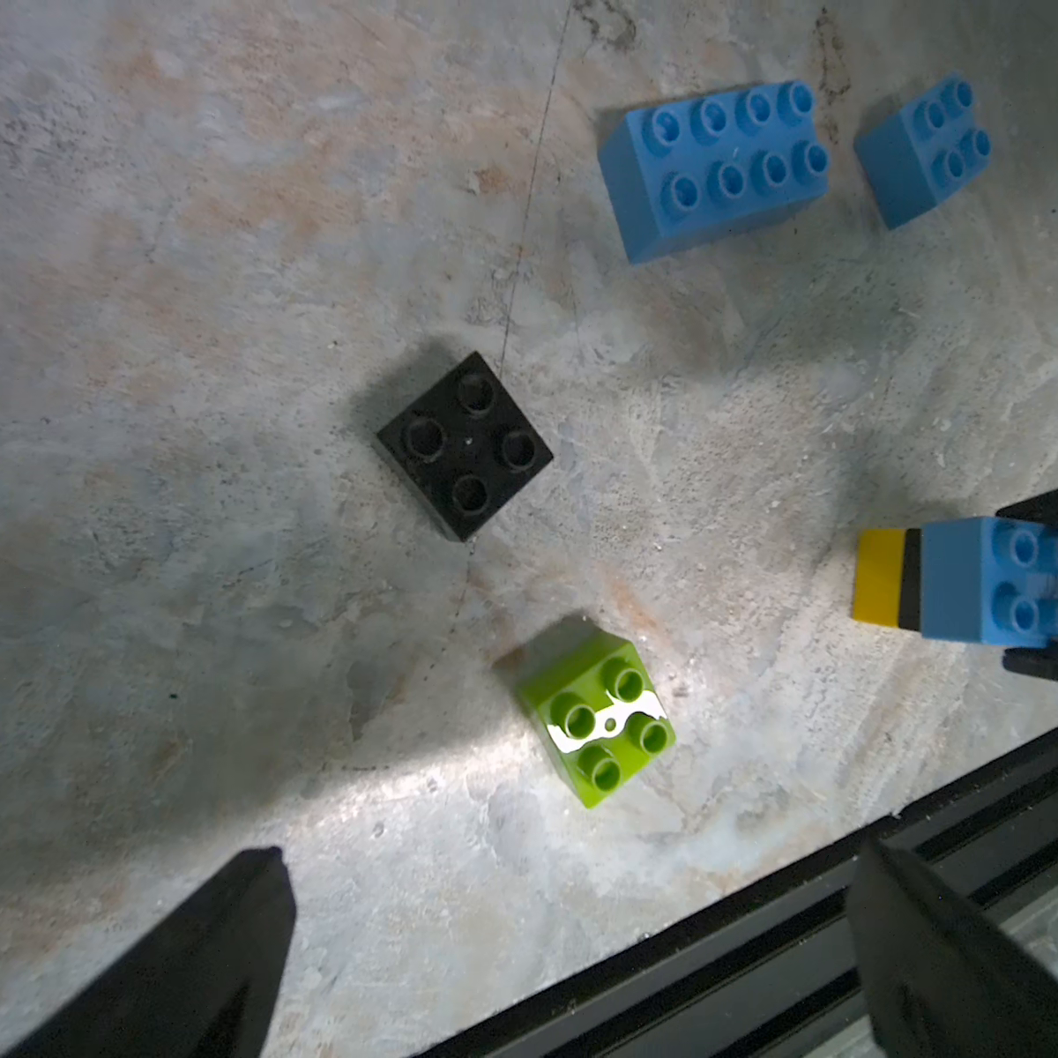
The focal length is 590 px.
Does a push to the left in the image carry the yellow brick seen at (881,548) toward or away from the long blue brick seen at (716,163)?
=> Toward.
If the photo is revealed on screen with an upward wipe, which of the long blue brick seen at (716,163) or the yellow brick seen at (881,548) shows up first?
=> The yellow brick.
Looking from the camera, where would a wedge on the yellow brick seen at (881,548) stop it from drifting sideways into the long blue brick seen at (716,163), left or right?
=> Left.
If pixels are streamed from the bottom row upward, does the long blue brick seen at (716,163) arrive after the yellow brick seen at (881,548)?
=> Yes.
